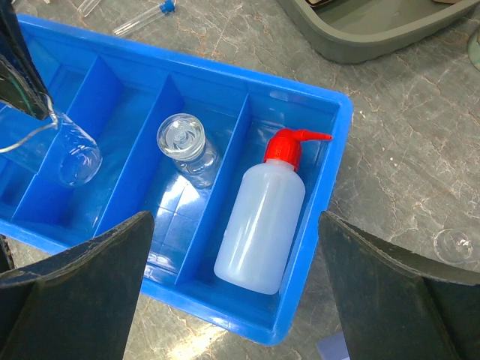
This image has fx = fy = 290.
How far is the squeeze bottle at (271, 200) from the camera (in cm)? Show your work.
True size ≈ 14.4 cm
Edges: (242, 287), (296, 130)
Size in the image = sqrt((296 - 242)^2 + (287 - 130)^2) = 166 px
Distance from the camera = focal length * true size / size in the image = 290 * 14.4 / 166 = 25.2 cm
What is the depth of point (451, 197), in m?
0.290
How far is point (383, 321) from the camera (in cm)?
8.5
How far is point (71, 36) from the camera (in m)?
0.281
